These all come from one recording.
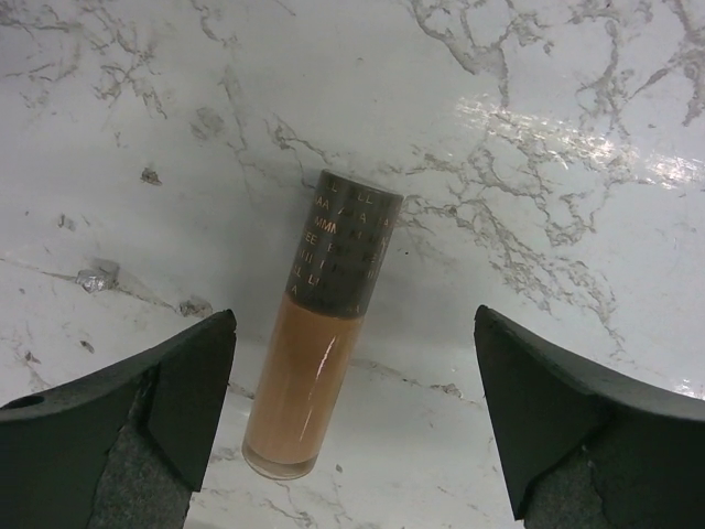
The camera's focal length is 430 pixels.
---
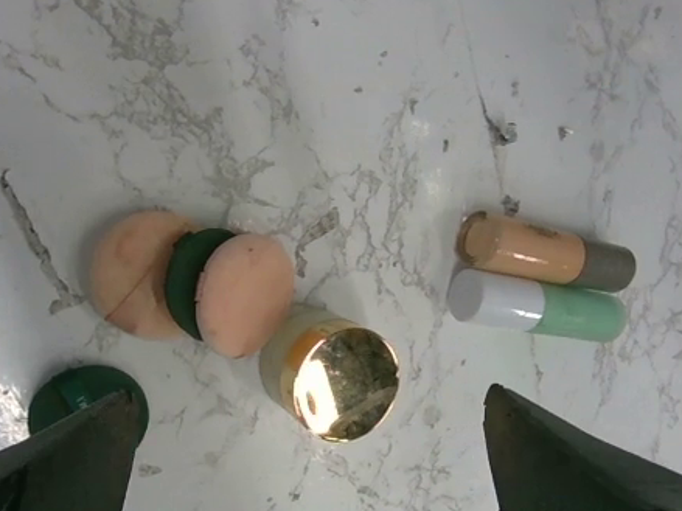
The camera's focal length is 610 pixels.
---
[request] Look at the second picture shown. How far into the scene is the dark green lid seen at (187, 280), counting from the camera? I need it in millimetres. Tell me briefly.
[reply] About 261 mm from the camera.
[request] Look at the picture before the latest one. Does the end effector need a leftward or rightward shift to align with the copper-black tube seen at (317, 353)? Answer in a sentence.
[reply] I'd say left.
